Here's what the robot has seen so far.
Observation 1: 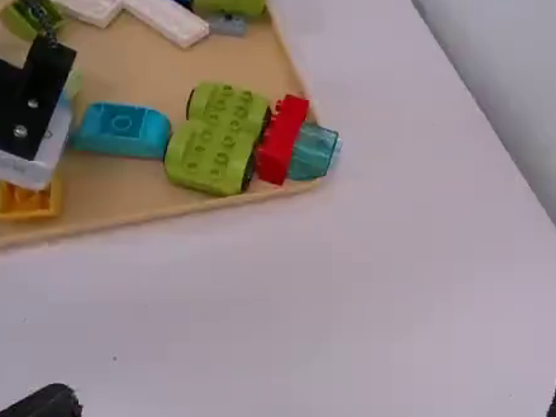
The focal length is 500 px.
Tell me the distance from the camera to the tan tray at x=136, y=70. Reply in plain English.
From the viewpoint of this photo, the tan tray at x=136, y=70 is 0.425 meters away.
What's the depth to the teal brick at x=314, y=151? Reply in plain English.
In camera coordinates, the teal brick at x=314, y=151 has a depth of 0.365 meters.
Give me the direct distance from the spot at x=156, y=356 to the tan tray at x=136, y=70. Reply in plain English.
The distance of the spot at x=156, y=356 from the tan tray at x=136, y=70 is about 0.242 meters.
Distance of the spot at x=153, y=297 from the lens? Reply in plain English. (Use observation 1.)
The distance between the lens and the spot at x=153, y=297 is 0.323 meters.
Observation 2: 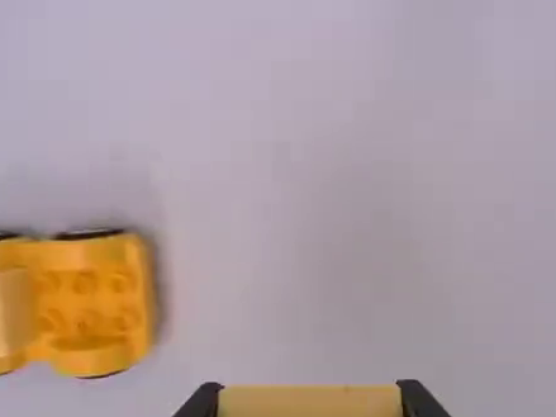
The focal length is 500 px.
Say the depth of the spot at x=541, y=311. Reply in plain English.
In camera coordinates, the spot at x=541, y=311 has a depth of 0.207 meters.
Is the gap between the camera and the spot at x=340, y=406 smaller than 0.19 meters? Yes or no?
yes
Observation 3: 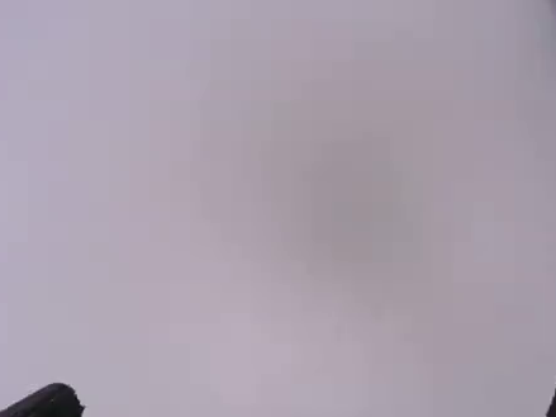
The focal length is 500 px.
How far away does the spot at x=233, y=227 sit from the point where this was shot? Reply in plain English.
From where the picture was taken, the spot at x=233, y=227 is about 0.279 meters away.
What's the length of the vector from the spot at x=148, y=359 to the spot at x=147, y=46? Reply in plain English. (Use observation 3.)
A string stretched from the spot at x=148, y=359 to the spot at x=147, y=46 would measure 0.176 meters.
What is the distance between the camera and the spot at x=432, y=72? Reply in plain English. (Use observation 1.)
As far as I can tell, the spot at x=432, y=72 is 0.482 meters from the camera.
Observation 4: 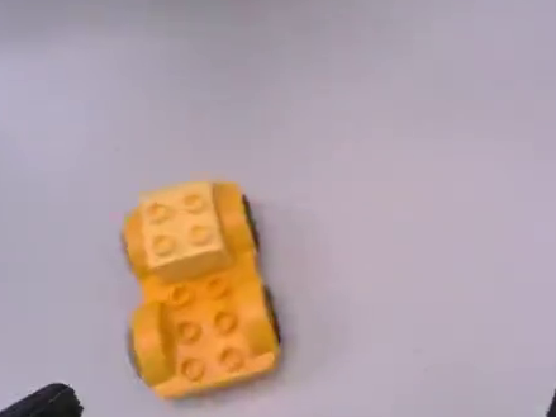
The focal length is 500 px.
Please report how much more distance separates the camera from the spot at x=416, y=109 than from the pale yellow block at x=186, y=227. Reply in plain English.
The additional distance from the camera to the spot at x=416, y=109, beyond the pale yellow block at x=186, y=227, is 0.071 meters.
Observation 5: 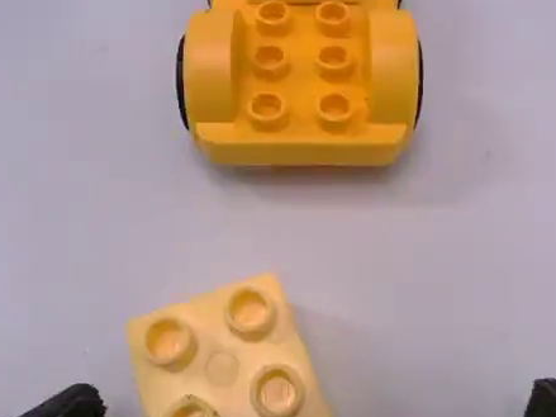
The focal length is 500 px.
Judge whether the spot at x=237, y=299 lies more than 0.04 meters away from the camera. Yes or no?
yes
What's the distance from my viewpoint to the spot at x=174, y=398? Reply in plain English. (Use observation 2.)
The distance between the camera and the spot at x=174, y=398 comes out to 0.233 meters.
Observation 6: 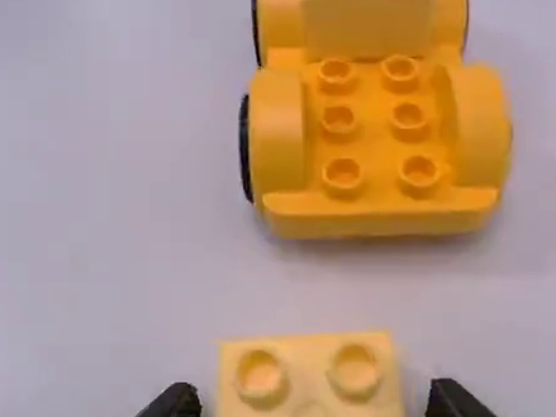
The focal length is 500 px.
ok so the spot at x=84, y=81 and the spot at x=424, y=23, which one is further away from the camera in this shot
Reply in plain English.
Given the spot at x=84, y=81 and the spot at x=424, y=23, the farther one from the lens is the spot at x=84, y=81.
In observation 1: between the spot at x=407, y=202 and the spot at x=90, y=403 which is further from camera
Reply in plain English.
Between the spot at x=407, y=202 and the spot at x=90, y=403, the object deeper in the scene is the spot at x=407, y=202.
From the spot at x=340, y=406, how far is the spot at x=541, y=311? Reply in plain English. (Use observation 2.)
Measured in 3D, the distance from the spot at x=340, y=406 to the spot at x=541, y=311 is 0.164 meters.
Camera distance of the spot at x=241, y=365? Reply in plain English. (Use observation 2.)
The distance between the lens and the spot at x=241, y=365 is 0.227 meters.
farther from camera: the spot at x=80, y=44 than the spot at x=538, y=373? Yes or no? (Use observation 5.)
yes
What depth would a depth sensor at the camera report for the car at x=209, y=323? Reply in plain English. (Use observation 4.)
Relative to the camera, the car at x=209, y=323 sits at a depth of 0.208 meters.
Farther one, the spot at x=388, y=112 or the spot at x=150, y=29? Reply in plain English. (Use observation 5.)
Between the spot at x=388, y=112 and the spot at x=150, y=29, the object deeper in the scene is the spot at x=150, y=29.
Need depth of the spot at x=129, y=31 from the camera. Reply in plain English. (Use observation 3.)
The camera depth at the spot at x=129, y=31 is 0.284 meters.
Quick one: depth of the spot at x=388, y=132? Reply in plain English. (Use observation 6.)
Along the camera's viewing axis, the spot at x=388, y=132 is 0.114 meters out.
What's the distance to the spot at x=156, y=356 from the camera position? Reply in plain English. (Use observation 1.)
Seen from the camera, the spot at x=156, y=356 lies at a depth of 0.302 meters.
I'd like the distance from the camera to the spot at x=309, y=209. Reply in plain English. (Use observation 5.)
The camera is separated from the spot at x=309, y=209 by 0.132 meters.
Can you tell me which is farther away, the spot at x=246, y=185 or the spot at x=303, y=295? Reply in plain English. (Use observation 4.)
Comparing the spot at x=303, y=295 and the spot at x=246, y=185, the more distant object is the spot at x=246, y=185.
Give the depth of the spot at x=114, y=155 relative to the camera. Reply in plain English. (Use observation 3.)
The photo places the spot at x=114, y=155 at a depth of 0.287 meters.
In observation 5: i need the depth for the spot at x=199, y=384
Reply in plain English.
The spot at x=199, y=384 sits 0.091 meters from the camera.
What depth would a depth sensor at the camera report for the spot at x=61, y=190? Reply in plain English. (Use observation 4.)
The range from the camera to the spot at x=61, y=190 is 0.284 meters.
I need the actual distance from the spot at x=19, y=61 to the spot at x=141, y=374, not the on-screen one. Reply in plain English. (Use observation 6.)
The 3D distance between the spot at x=19, y=61 and the spot at x=141, y=374 comes to 0.121 meters.
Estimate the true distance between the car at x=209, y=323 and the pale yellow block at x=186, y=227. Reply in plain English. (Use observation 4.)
The car at x=209, y=323 and the pale yellow block at x=186, y=227 sit about 0.041 meters from each other.
